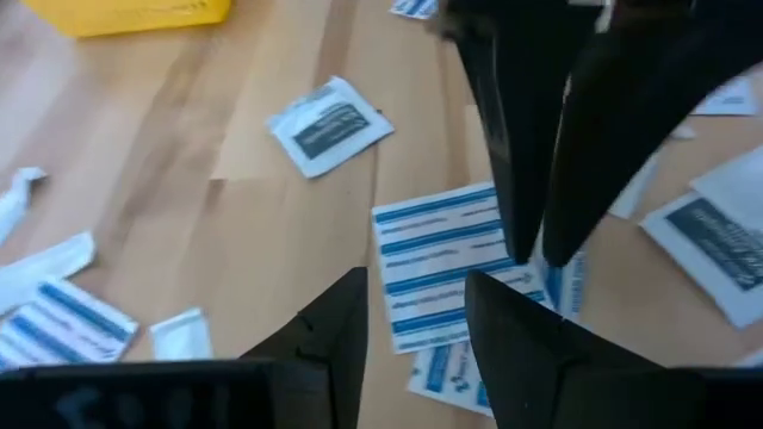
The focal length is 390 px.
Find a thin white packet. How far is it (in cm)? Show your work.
Position in the image: (181, 333)
Endpoints: (154, 342), (208, 331)
Span in pixels = √((208 - 154)² + (342 - 331)²) = 55 px
Actual span ≈ 2.3 cm
Distance from the camera = focal length × actual span / span in pixels = 390 × 2.3 / 55 = 16.3 cm
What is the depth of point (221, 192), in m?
0.192
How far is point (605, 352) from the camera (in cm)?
6.2
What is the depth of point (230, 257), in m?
0.171
